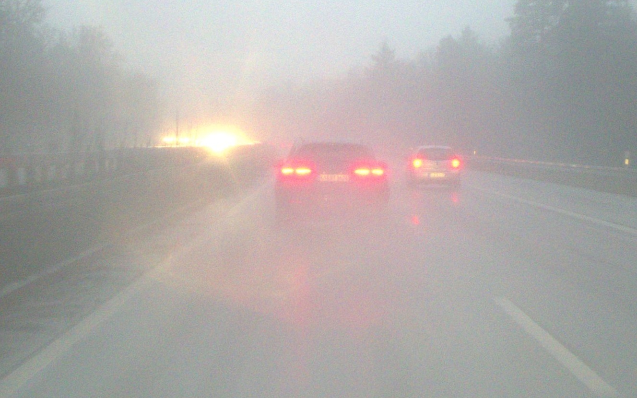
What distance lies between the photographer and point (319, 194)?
25268 mm

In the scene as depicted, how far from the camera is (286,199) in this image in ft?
82.2

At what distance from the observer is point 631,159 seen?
5298 cm

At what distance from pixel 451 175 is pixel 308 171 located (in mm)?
27081

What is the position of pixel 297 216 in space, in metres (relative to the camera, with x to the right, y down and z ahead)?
(-0.32, 0.27, 25.29)

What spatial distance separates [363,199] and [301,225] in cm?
102

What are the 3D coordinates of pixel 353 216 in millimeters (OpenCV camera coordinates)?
(534, 266, 25225)

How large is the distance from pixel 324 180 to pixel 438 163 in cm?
2712

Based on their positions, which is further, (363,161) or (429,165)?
(429,165)

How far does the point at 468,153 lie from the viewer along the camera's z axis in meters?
52.1

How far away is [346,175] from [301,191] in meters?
0.74

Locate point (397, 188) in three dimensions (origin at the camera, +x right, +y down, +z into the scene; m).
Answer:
(1.21, -0.16, 25.29)

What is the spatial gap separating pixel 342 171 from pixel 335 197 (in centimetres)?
41

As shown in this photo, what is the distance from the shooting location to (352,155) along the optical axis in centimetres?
2532

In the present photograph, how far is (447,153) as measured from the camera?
52125mm

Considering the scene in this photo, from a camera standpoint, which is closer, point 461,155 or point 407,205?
point 407,205

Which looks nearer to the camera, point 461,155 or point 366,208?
point 366,208

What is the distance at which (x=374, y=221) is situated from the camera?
82.8ft

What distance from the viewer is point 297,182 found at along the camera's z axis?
2531 cm

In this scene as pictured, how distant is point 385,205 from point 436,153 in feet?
89.4

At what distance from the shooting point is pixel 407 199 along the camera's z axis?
2548 cm
